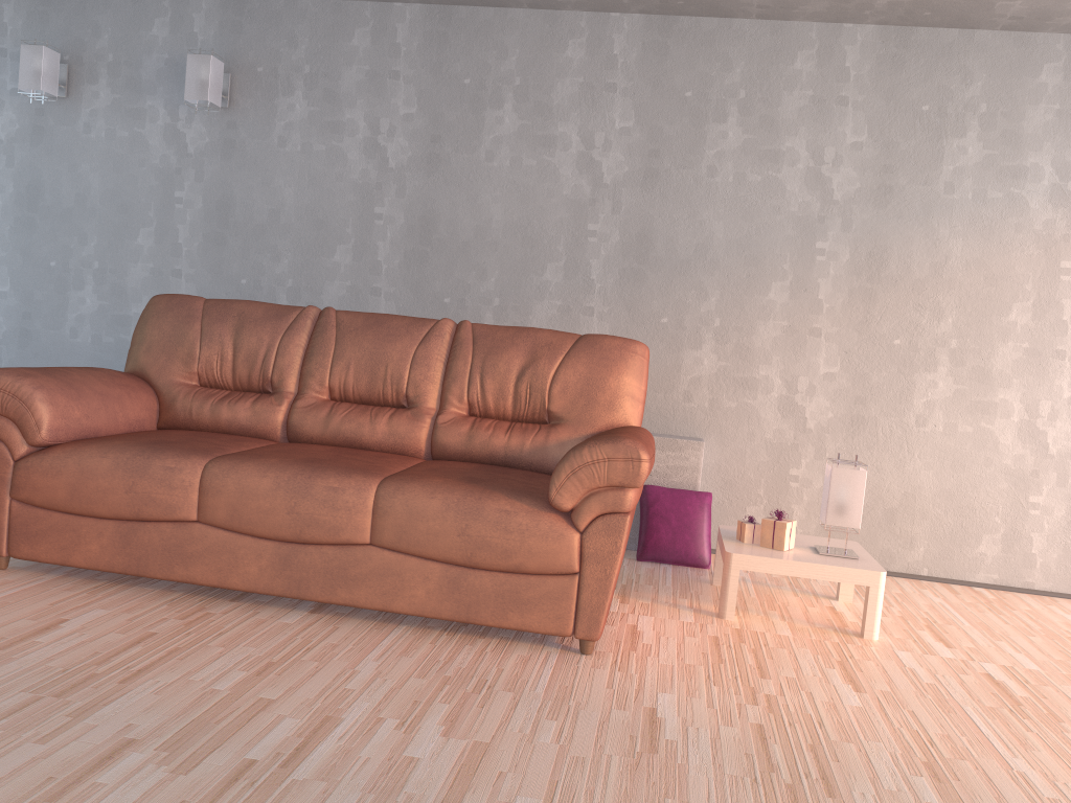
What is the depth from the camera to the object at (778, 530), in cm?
341.9
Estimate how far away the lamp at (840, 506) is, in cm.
341.3
